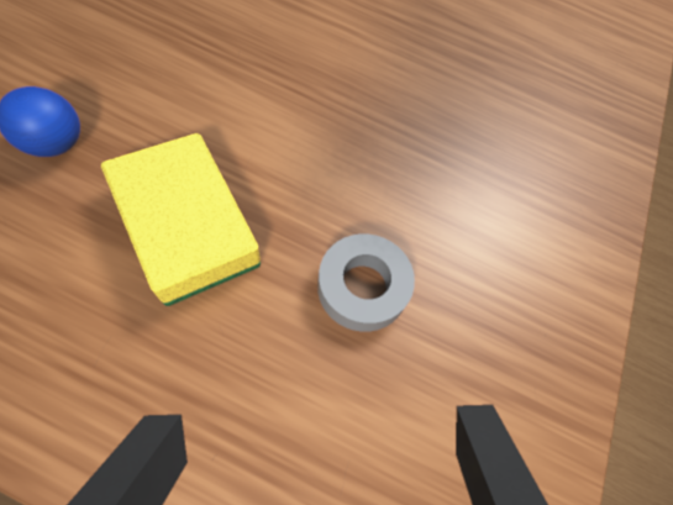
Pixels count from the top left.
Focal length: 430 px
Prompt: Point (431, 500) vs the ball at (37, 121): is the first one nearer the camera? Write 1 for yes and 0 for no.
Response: 1

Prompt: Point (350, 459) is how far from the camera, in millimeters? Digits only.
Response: 250

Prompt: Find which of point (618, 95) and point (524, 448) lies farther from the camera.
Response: point (618, 95)

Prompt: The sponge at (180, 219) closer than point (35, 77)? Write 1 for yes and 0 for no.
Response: 1

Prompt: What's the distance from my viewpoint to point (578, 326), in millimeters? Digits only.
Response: 298

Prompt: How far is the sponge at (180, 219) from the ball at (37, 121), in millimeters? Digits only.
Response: 111

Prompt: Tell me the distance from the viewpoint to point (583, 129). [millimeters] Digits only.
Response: 385

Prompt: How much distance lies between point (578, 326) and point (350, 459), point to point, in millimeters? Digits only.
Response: 184

